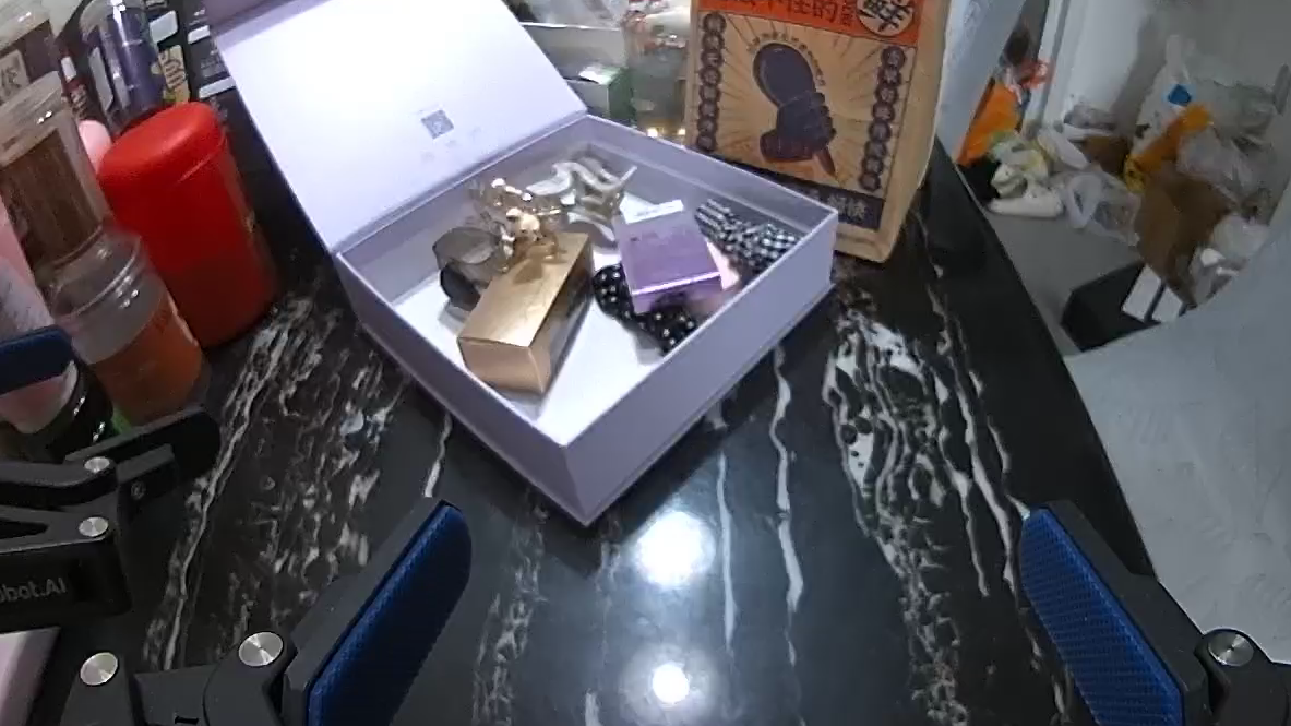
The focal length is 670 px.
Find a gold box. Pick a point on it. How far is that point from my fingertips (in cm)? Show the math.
Where the fingertips would meet: at (752, 491), depth ≈ 12.9 cm
Gold box: at (514, 335), depth ≈ 33.2 cm
Forward = object depth - fingertip depth = 33.2 - 12.9 = 20.3 cm
Right of the fingertips ≈ -12.1 cm
Down from the fingertips ≈ -2.1 cm
Distance = sqrt(forward^2 + right^2 + down^2) = sqrt(20.3^2 + (-12.1)^2 + (-2.1)^2) = 23.7 cm
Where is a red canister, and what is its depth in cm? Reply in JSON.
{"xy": [216, 247], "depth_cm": 33.9}
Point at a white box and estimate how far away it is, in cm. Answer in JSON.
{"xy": [386, 80], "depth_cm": 40.5}
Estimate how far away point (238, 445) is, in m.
0.311
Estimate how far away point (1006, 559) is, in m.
0.287
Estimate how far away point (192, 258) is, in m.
0.325
